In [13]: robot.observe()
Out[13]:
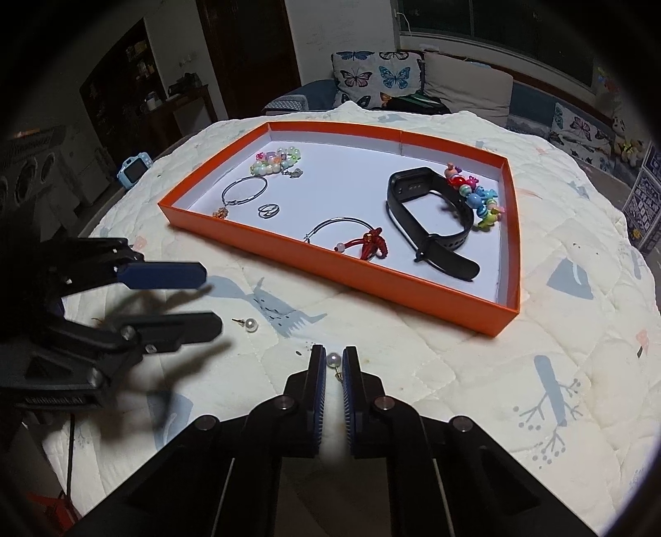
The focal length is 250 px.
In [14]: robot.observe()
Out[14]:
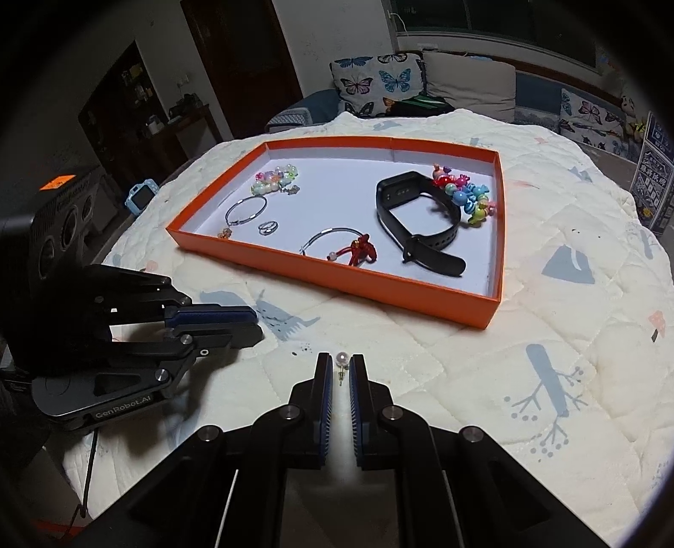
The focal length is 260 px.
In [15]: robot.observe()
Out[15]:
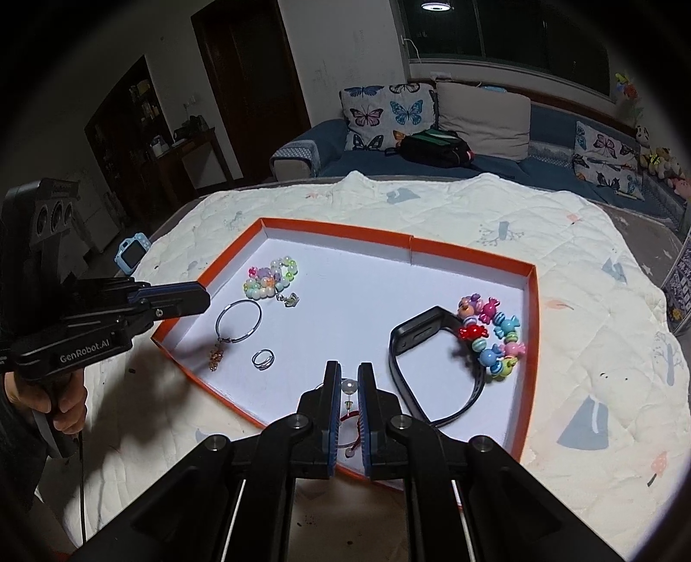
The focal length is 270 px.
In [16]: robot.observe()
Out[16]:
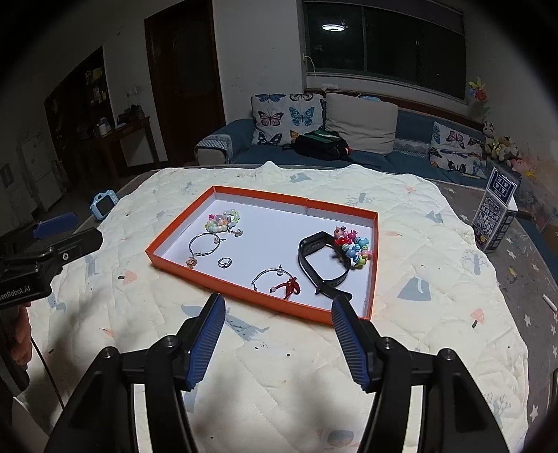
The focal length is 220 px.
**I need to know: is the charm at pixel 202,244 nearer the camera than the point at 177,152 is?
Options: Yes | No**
Yes

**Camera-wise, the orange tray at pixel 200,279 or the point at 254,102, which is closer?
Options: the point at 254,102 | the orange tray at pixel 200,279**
the orange tray at pixel 200,279

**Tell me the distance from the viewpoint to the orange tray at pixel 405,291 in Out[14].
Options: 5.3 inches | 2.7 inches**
5.3 inches

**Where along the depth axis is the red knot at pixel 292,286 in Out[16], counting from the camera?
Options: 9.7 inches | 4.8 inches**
9.7 inches

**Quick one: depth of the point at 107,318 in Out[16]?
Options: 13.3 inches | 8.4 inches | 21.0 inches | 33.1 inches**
8.4 inches

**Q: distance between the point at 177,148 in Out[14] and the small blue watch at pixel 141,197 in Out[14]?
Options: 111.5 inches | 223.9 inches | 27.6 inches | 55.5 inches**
111.5 inches

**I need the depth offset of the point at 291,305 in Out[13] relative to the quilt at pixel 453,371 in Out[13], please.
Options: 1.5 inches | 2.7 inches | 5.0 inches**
1.5 inches

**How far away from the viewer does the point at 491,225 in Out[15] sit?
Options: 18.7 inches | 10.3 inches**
10.3 inches

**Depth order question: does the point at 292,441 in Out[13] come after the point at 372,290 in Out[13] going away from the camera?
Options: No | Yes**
No

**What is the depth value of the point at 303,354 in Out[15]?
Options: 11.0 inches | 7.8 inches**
7.8 inches

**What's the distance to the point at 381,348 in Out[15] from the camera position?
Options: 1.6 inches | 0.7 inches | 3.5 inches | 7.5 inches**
7.5 inches

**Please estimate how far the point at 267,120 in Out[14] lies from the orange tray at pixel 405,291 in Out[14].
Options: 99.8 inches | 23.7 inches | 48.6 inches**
99.8 inches

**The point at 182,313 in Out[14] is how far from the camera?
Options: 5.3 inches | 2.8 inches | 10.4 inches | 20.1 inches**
5.3 inches

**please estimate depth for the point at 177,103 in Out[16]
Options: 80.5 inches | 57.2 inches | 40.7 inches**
80.5 inches

